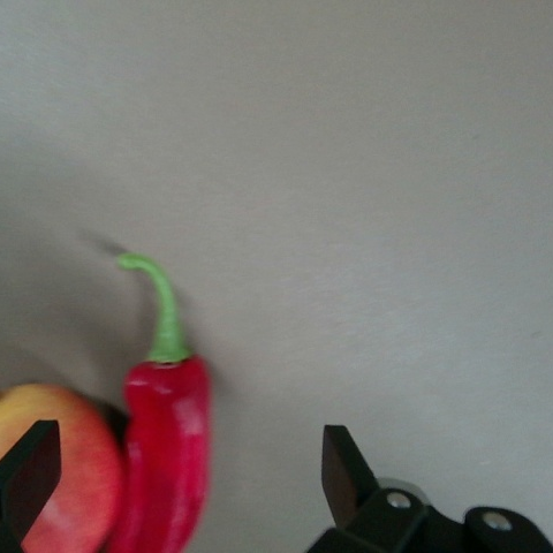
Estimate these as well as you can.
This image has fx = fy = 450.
- Would the red-orange fruit at (83,475) remain out of reach after the fingertips travel 2 cm straight toward it? Reply YES or NO.
- YES.
- Would the red chili pepper at (164,449) be too far for the gripper if its fingertips can move just 3.3 cm? Reply YES or NO.
- NO.
